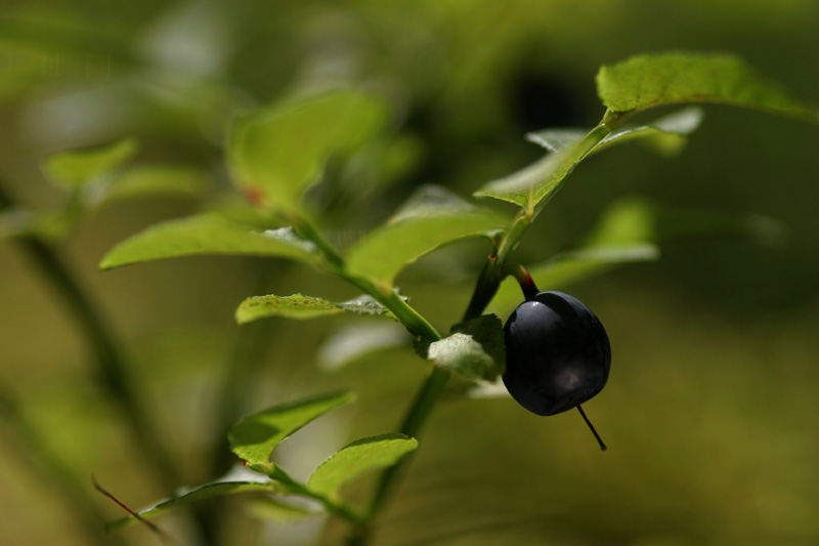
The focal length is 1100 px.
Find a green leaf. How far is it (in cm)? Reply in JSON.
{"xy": [208, 243], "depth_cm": 7.2}
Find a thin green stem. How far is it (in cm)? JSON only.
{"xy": [474, 311], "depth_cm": 7.8}
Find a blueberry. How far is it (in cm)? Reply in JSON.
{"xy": [555, 353], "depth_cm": 7.3}
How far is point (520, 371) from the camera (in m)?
0.073
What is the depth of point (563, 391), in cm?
7.3
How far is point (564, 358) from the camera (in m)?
0.073
